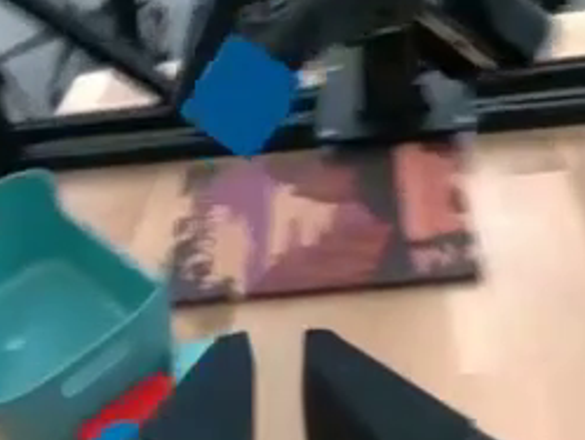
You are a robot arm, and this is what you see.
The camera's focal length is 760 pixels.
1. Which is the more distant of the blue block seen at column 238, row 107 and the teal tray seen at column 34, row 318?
teal tray
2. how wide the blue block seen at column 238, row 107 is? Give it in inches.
1.2
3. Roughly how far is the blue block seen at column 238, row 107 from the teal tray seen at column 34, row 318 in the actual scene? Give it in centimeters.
36.1
